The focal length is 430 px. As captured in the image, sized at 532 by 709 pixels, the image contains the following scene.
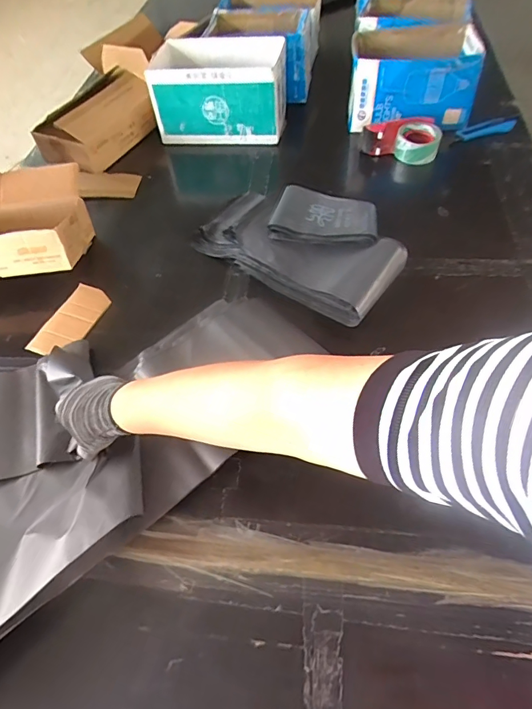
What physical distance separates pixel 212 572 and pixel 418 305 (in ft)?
1.805

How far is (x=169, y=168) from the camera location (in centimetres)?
124.6

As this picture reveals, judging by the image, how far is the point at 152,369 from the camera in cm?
66.4

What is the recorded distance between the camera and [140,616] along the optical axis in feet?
1.565

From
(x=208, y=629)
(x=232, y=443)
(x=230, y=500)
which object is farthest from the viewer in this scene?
(x=230, y=500)

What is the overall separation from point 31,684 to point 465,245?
3.118ft

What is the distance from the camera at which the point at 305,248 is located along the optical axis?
77.0cm

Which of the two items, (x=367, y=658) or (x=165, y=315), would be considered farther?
(x=165, y=315)

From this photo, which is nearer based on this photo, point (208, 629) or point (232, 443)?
point (232, 443)

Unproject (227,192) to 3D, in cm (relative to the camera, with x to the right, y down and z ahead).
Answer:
(-11.2, -47.0, 124.4)

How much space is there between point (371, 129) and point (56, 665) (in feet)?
3.728

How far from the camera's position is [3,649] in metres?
0.467

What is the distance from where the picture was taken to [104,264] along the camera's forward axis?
33.25 inches

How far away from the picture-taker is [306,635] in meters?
0.454

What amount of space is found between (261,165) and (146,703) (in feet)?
3.584

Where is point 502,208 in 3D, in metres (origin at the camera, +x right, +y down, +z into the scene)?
(0.473, -0.292, 0.856)

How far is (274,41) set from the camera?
42.09 inches

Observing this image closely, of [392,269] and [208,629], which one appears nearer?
[208,629]

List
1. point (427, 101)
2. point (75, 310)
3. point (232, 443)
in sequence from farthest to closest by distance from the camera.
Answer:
point (427, 101) → point (75, 310) → point (232, 443)

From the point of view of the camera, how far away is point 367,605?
466mm

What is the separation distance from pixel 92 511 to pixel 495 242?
2.639ft

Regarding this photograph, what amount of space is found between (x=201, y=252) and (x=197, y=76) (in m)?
0.499

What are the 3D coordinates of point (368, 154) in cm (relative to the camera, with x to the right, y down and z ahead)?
(24.9, -48.6, 104.0)
